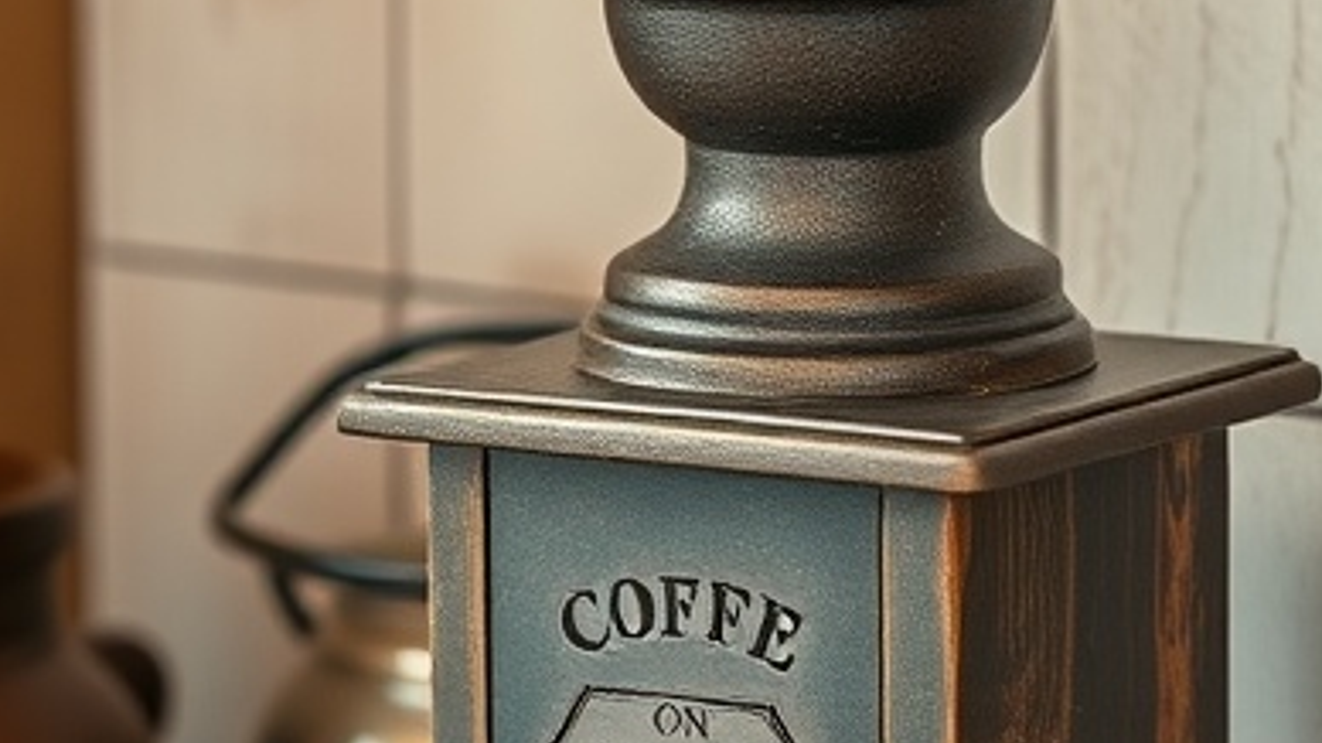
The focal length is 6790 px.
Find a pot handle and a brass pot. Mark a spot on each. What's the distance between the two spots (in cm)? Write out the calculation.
Pot handle: pixel (294, 431), depth ≈ 90.2 cm
Brass pot: pixel (345, 734), depth ≈ 88.4 cm
Gap in the image plane ≈ 4.0 cm
Depth gap = 90.2 - 88.4 = 1.8 cm
Distance = √(gap in the image plane² + depth gap²) = √(4.0² + 1.8²) = 4.4 cm
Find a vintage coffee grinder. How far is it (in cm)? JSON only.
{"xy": [853, 441], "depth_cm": 74.2}
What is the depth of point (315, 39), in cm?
96.0
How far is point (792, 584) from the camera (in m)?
0.756
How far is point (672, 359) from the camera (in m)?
0.765
